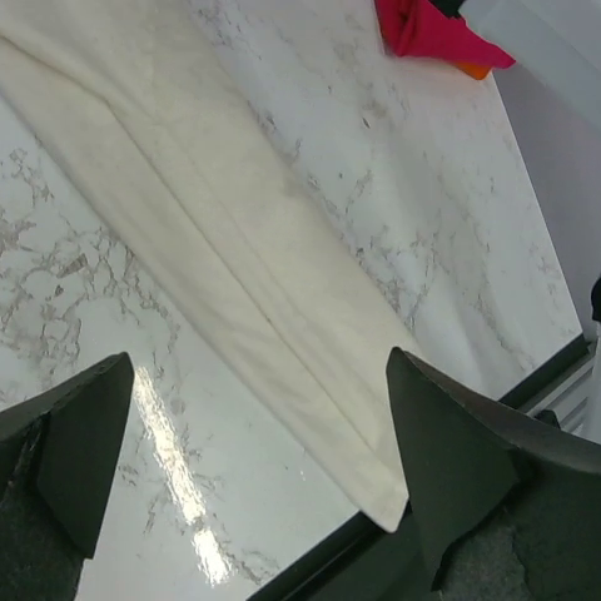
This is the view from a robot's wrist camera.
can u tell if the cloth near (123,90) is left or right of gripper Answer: left
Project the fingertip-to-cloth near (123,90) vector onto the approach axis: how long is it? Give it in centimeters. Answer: 31.4
